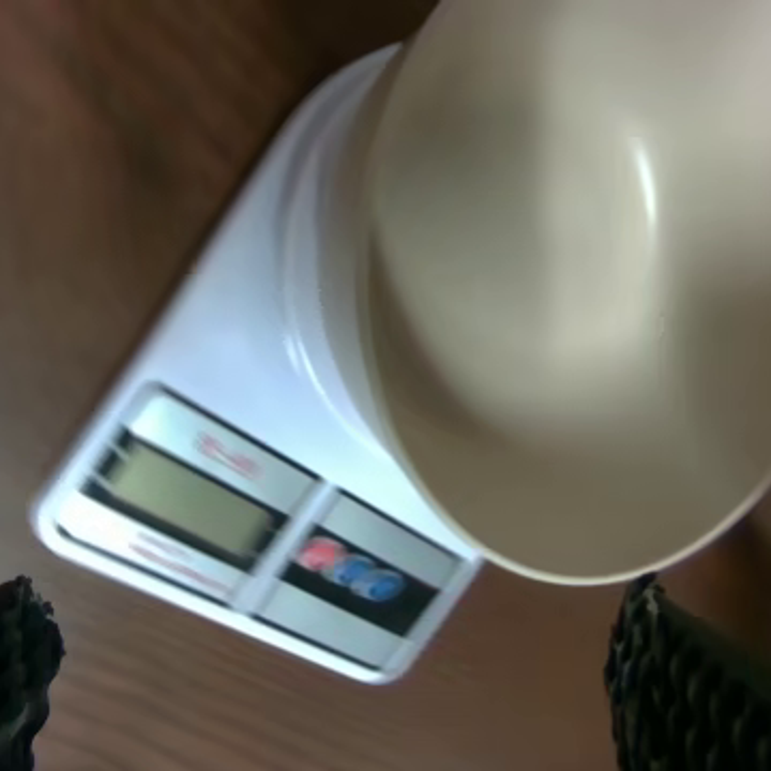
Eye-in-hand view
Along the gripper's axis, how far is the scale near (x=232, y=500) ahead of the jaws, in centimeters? 11.5 cm
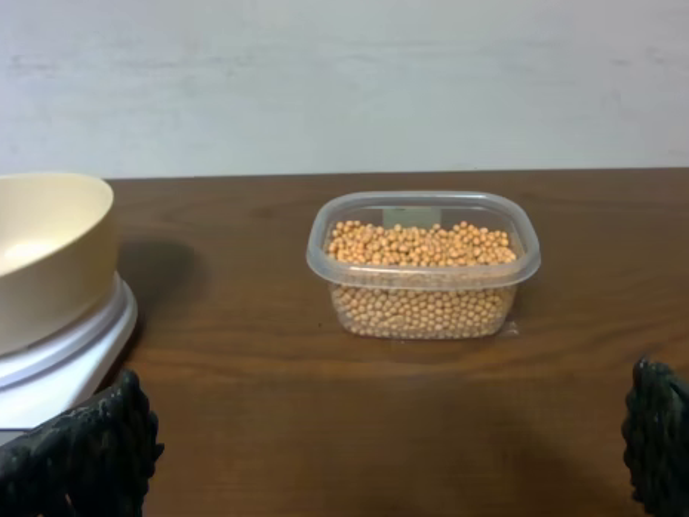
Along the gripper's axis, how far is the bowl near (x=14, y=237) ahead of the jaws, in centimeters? 27.1 cm
